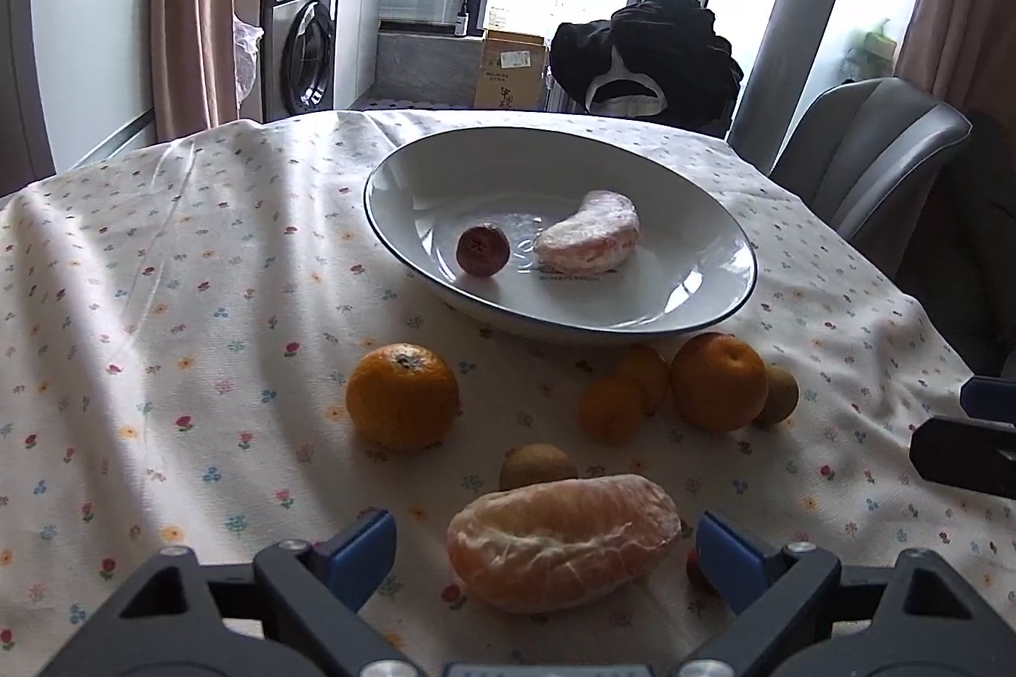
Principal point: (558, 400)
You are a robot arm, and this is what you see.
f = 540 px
Using the camera axes x right, y down, z forward, what are the x, y, z coordinates of the large peeled citrus chunk in mm?
[5, 45, 156]
